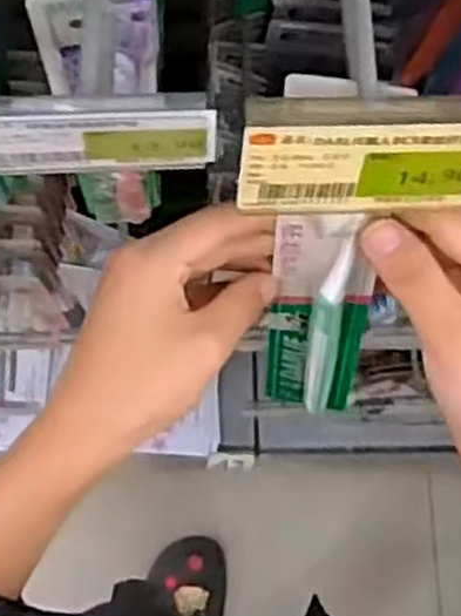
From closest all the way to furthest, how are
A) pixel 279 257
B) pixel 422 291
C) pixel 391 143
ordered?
pixel 391 143 < pixel 422 291 < pixel 279 257

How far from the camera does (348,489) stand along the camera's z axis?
124.6 centimetres

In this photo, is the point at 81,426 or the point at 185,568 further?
the point at 185,568

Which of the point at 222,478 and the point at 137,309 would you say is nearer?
the point at 137,309

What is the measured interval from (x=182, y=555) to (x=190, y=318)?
0.957 m

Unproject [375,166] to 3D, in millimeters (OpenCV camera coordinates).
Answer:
(46, -45, 286)

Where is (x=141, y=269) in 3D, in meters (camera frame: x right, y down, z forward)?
(-0.033, -0.014, 0.331)

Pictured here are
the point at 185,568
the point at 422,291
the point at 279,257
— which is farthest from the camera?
the point at 185,568

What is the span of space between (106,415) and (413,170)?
0.144 metres

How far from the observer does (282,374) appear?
0.456 m

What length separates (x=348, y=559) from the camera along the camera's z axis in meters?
1.241

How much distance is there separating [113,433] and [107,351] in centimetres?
3.2

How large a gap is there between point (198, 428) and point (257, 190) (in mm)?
917

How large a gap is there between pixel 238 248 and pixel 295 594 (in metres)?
1.013

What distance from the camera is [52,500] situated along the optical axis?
345mm

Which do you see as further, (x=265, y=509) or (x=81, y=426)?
(x=265, y=509)

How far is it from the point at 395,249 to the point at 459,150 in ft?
0.188

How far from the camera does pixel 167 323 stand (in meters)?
0.337

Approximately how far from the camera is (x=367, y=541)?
4.033 ft

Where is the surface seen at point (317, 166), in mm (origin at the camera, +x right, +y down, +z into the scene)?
(28, -45, 284)

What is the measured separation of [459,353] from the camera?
32.7 cm

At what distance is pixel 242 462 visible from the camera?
1.221 metres

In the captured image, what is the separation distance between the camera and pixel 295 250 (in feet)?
1.185
